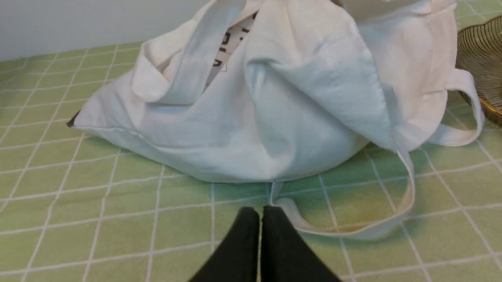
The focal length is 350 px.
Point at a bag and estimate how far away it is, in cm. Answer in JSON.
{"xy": [255, 109], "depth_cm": 23.2}
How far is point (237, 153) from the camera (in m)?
0.250
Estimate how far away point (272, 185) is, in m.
0.301
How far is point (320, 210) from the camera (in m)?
0.290
